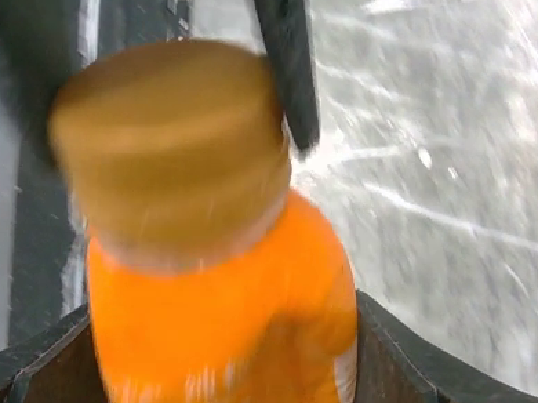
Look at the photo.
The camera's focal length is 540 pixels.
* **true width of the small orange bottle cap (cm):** 3.6
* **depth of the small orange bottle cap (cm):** 7.9
